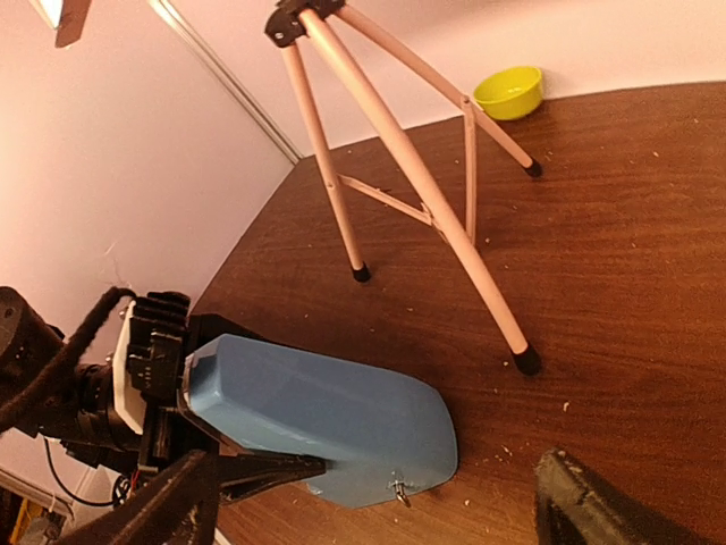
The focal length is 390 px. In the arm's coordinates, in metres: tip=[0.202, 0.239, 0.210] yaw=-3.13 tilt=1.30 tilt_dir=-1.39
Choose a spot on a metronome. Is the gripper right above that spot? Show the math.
Metronome: at (318, 414)
Where the gripper would land: (533, 531)
Offset right in the image ≈ -0.079 m
Offset up in the image ≈ 0.067 m
Image right, in the arm's axes = (cos(yaw), sin(yaw)) = (cos(-3.13), sin(-3.13)) = (-1.000, -0.012)
Image up, in the arm's axes = (-sin(yaw), cos(yaw)) = (0.012, -1.000)
Move = offset right × image right + offset up × image up = -0.079 × (-1.000, -0.012) + 0.067 × (0.012, -1.000) = (0.080, -0.066) m
Target = tip + move = (0.202, 0.239) + (0.080, -0.066) = (0.282, 0.173) m
Distance to move = √(0.080² + (-0.066)²) = 0.104 m
Lined up (within 0.02 m)? 0.104 ≥ 0.02, so no
